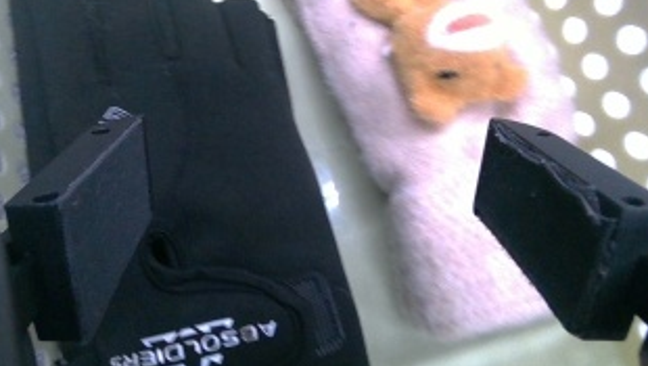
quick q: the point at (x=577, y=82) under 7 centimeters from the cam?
No.
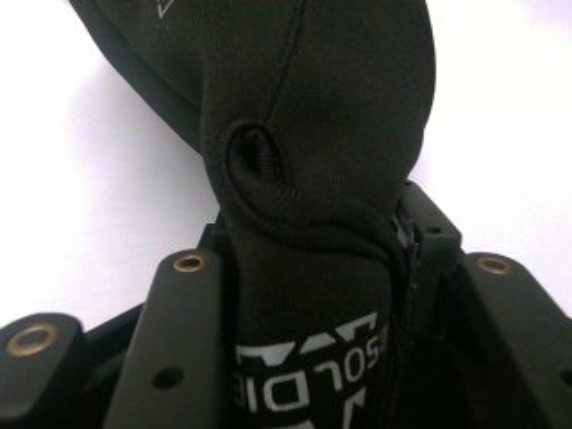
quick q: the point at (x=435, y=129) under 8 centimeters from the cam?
No.
